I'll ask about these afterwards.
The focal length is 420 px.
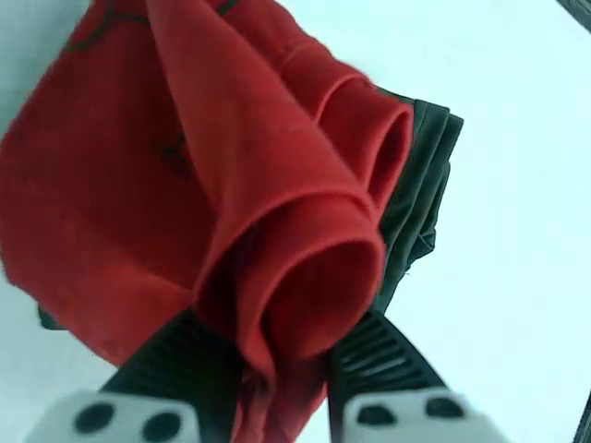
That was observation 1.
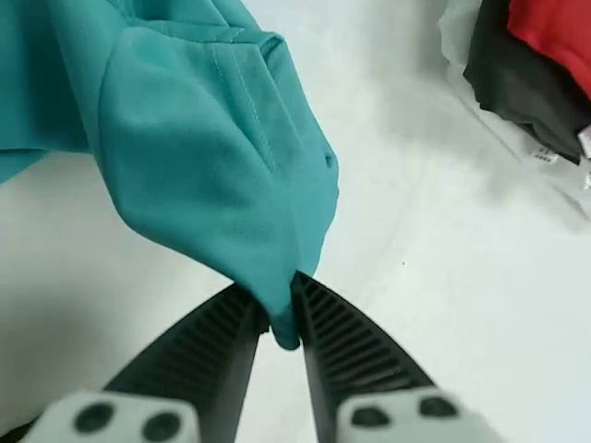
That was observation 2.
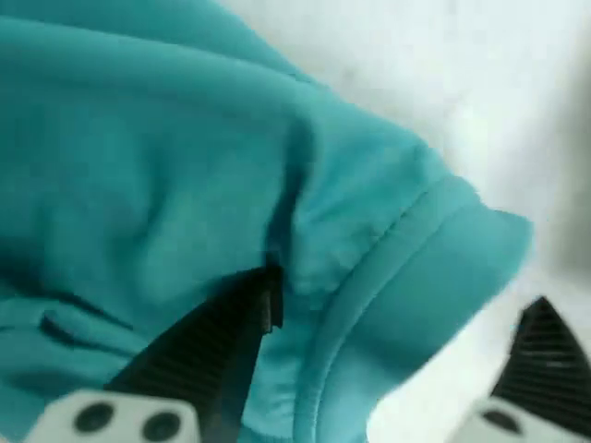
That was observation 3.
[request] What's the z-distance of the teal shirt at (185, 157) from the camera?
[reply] roughly 11.9 centimeters
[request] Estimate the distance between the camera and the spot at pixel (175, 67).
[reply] roughly 11.0 centimeters
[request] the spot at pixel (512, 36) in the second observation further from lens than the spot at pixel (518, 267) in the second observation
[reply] nope
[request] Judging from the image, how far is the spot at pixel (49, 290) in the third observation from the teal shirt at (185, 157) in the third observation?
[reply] roughly 6.1 centimeters
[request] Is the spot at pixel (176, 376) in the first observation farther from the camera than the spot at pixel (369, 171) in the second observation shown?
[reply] nope
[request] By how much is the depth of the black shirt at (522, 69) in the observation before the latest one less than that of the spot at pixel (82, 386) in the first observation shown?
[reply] 4.2 centimeters
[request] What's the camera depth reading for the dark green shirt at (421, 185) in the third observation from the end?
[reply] roughly 21.2 centimeters
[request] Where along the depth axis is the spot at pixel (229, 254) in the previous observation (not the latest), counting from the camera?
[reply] roughly 12.2 centimeters
